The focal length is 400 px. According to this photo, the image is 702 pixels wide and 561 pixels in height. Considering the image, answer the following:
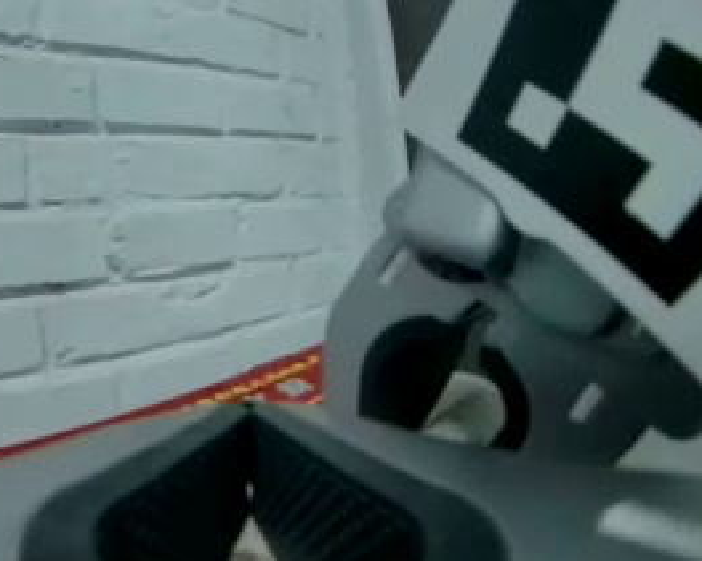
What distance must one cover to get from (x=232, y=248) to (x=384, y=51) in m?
0.322

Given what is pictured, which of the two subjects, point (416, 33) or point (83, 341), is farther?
point (416, 33)

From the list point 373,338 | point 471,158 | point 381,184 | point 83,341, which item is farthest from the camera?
point 381,184

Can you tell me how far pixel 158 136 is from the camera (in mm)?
290

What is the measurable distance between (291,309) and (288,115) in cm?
20.7

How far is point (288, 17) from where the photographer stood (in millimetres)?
383

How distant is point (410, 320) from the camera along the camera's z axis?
133 millimetres

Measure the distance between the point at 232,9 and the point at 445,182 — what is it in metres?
0.363

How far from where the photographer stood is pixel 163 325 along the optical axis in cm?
31.5

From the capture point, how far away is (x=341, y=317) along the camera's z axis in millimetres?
148

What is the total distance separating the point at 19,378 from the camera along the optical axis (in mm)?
229

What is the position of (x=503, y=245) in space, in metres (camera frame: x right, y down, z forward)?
(0.035, -0.007, 0.093)

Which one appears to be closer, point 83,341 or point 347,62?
point 83,341

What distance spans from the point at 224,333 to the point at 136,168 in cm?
17.2

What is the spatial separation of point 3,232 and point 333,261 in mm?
338

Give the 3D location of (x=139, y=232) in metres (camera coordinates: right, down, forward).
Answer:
(-0.168, -0.035, 0.289)

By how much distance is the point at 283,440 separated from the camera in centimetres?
10.5

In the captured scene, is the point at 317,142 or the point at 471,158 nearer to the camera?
the point at 471,158

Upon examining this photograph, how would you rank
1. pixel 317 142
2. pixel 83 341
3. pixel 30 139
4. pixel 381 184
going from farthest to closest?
pixel 381 184, pixel 317 142, pixel 83 341, pixel 30 139

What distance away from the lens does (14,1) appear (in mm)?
179

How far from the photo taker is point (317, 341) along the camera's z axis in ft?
1.512

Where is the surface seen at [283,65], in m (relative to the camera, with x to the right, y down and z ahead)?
(-0.063, -0.229, 0.384)

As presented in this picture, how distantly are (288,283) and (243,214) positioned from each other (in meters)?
0.092
